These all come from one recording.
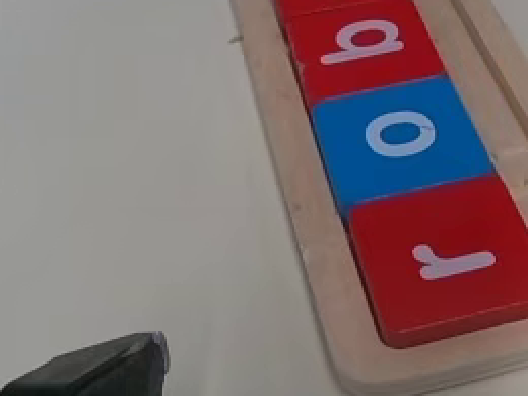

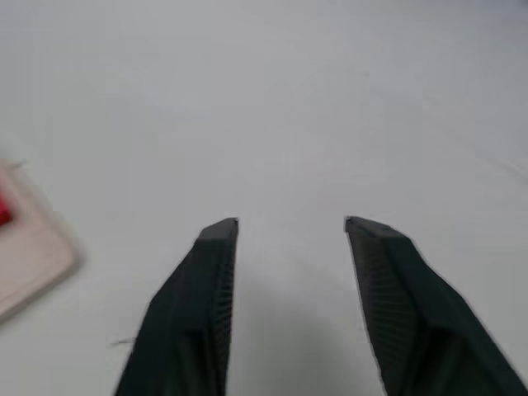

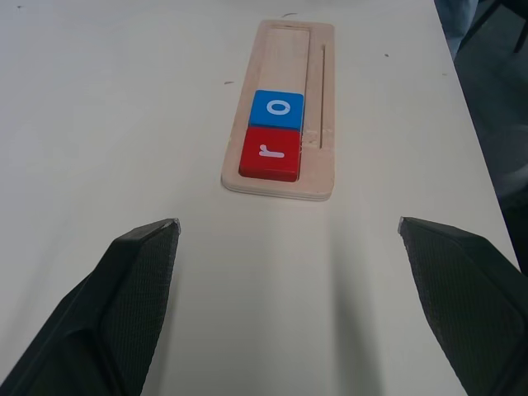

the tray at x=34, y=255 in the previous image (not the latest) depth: 15.3 centimeters
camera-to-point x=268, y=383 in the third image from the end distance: 13.8 centimeters
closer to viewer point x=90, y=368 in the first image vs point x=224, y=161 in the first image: point x=90, y=368 in the first image
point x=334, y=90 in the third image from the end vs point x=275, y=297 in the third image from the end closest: point x=275, y=297 in the third image from the end
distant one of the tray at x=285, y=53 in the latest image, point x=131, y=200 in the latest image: the tray at x=285, y=53 in the latest image
